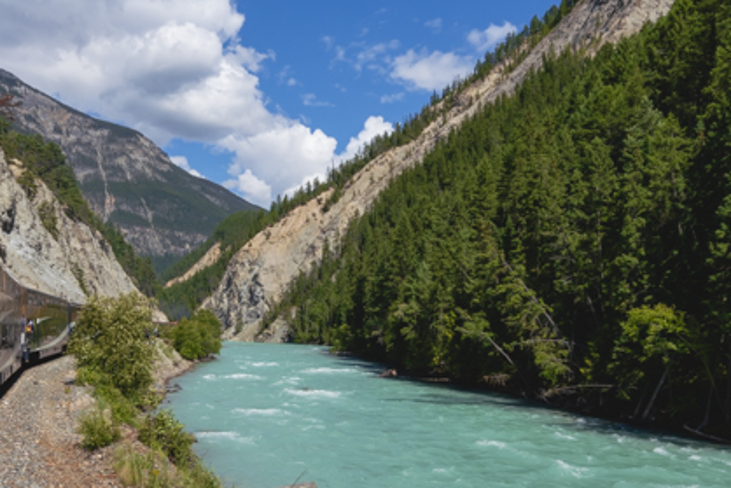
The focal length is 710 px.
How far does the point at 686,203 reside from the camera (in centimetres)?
2985

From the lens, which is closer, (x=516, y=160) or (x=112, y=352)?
(x=112, y=352)

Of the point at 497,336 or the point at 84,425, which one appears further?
the point at 497,336

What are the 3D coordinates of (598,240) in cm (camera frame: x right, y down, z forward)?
(1133, -3, 3560)

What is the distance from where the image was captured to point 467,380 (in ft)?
140

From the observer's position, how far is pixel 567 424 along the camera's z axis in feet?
88.0

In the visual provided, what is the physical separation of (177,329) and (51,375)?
2601 centimetres

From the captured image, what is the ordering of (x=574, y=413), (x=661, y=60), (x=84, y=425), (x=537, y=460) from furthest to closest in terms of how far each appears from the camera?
(x=661, y=60), (x=574, y=413), (x=537, y=460), (x=84, y=425)

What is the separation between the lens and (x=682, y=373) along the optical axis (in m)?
27.7

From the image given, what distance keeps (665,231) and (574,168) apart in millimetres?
12093

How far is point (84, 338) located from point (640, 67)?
44461 millimetres

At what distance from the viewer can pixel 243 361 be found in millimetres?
56319

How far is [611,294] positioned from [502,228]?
1703 centimetres

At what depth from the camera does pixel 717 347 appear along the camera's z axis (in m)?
25.9

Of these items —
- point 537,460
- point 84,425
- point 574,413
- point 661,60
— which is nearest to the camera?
point 84,425

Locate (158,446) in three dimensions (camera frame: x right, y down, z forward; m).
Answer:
(-4.14, 4.07, 13.69)

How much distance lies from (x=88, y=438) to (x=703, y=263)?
2369 cm

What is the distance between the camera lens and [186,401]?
29.1 m

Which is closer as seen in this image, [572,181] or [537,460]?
[537,460]

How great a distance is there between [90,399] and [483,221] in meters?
32.4

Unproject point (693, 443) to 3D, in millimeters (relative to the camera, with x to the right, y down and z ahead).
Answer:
(10583, 6541, 23303)

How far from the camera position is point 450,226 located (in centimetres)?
5843

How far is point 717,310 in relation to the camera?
2581 cm
